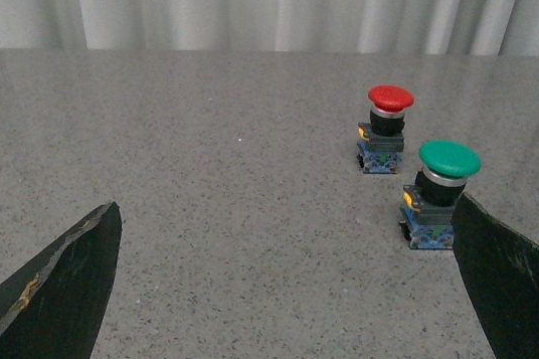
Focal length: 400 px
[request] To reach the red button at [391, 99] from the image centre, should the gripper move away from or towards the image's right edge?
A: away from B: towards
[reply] B
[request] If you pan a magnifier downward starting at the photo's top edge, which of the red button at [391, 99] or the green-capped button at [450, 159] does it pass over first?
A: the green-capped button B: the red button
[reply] B
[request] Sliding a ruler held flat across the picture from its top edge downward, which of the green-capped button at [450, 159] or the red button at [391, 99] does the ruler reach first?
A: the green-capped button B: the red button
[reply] B
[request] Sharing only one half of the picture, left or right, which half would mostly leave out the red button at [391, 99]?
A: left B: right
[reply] A
